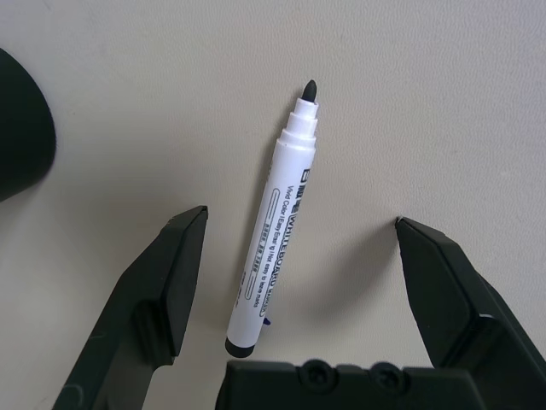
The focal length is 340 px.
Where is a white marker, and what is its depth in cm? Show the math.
Location: (275, 235)
Edges: (255, 224), (291, 233)
Size in pixels = √((291 − 255)² + (233 − 224)²) = 37 px
Actual size ≈ 1.4 cm
Depth = focal length × actual size / size in pixels = 340 × 1.4 / 37 = 12.9 cm
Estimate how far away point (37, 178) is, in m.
0.13
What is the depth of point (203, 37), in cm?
11.1
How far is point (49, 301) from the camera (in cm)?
16.6
